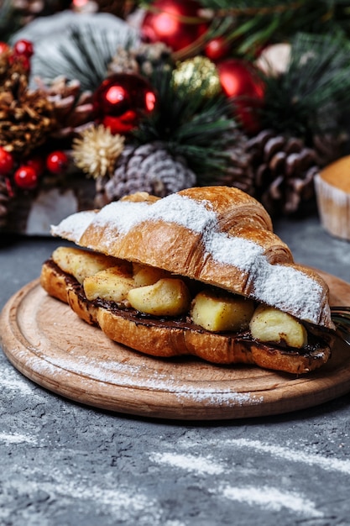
Measured along its longest side, the red christmas ornament ball at pixel <242, 90> is about 2.2 in.
To fit around the croissant, the fingers should spread 3.6 in.
Along its longest axis, the brown pine cone at pixel <145, 174> measures 2.4 in.
